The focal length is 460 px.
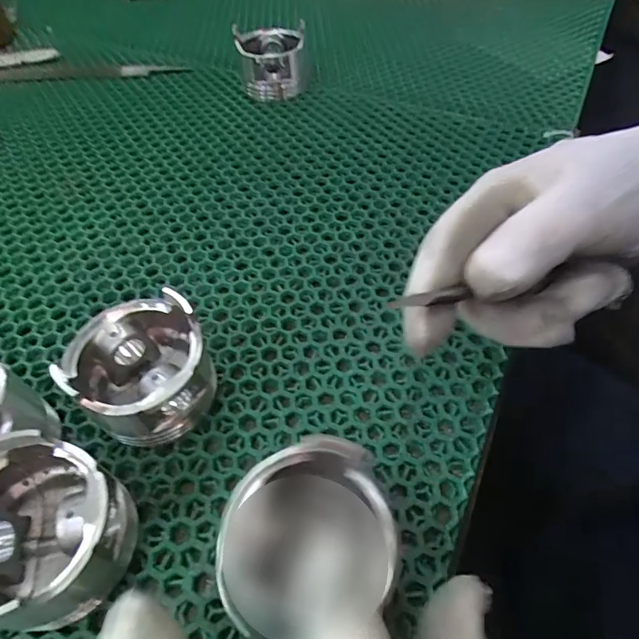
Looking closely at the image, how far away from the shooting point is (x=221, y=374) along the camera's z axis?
0.259m

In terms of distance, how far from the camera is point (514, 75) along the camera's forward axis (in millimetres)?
465

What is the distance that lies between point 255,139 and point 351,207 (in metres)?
0.122

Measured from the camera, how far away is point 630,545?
0.270 meters

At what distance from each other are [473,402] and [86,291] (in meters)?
0.247

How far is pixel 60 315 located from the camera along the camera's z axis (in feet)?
0.935

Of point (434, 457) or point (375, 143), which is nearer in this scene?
point (434, 457)

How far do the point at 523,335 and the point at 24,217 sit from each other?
13.74 inches

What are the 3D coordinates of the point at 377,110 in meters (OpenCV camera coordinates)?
(0.053, -0.190, 0.417)

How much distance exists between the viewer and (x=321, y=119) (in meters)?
0.411

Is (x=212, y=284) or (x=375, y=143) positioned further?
(x=375, y=143)

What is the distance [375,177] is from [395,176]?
0.051ft

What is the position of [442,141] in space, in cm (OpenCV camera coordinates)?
(10.3, -15.0, 38.4)

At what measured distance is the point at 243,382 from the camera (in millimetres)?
255

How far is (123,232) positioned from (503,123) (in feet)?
1.082

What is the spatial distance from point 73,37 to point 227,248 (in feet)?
1.347

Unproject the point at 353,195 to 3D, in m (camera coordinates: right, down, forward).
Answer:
(0.025, -0.093, 0.344)

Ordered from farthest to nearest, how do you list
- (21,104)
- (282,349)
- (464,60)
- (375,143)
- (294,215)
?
(464,60) > (21,104) > (375,143) > (294,215) > (282,349)

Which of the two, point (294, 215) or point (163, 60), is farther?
point (163, 60)

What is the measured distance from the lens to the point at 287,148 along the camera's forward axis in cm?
38.3

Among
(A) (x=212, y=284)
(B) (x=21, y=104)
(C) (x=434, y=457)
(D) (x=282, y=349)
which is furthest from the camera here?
(B) (x=21, y=104)

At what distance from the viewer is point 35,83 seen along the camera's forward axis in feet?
1.497

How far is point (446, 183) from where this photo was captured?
1.148 ft
